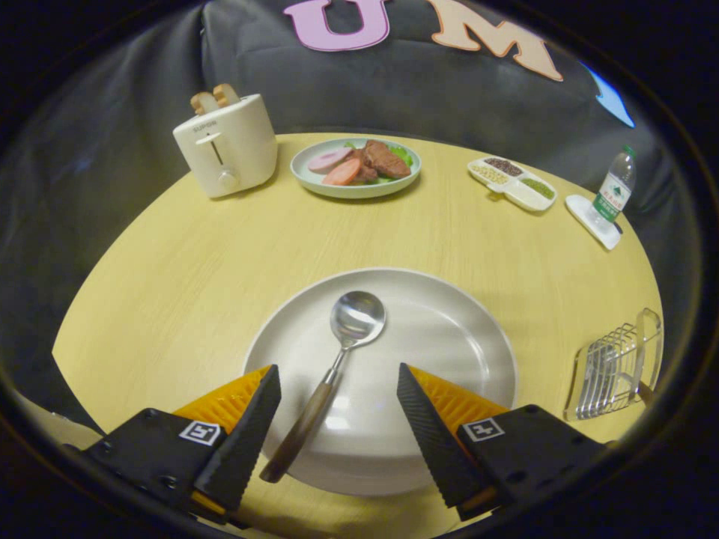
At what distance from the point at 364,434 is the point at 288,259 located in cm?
21.8

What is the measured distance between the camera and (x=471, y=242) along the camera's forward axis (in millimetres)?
275

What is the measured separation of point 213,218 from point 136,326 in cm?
22.5

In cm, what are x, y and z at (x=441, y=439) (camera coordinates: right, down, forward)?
(3.4, 7.5, 6.9)

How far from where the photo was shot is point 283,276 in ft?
0.83

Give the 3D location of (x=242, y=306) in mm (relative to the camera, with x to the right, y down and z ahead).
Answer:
(-121, 44, 232)

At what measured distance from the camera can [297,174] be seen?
0.36m

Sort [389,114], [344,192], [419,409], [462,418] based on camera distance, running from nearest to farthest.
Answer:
[462,418], [419,409], [344,192], [389,114]

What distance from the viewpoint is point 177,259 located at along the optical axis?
0.28 m

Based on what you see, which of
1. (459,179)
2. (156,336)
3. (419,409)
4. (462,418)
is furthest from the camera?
(459,179)

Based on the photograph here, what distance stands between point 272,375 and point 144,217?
1.771 feet

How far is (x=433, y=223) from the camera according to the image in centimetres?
29.7

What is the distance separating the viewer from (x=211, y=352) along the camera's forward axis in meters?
0.20

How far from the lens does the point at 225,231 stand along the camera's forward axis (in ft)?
1.02

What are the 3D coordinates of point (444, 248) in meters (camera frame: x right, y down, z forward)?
(0.098, -0.029, 0.270)

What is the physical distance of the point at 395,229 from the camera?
0.960 feet

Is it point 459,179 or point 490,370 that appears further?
point 459,179

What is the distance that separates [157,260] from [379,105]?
2.120ft

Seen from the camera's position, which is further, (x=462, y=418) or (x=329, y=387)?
(x=329, y=387)

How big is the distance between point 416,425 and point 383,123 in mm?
716

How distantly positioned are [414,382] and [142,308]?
1.128ft

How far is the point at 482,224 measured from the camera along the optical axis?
294 mm

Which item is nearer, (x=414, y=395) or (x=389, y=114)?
(x=414, y=395)
